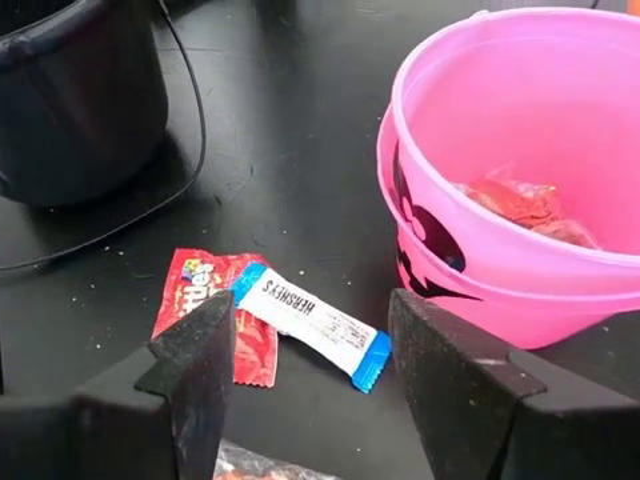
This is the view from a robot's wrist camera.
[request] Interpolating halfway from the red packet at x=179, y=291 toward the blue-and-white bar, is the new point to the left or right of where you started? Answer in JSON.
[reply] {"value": "right"}
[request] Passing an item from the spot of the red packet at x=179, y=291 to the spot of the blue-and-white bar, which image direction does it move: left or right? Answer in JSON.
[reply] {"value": "right"}
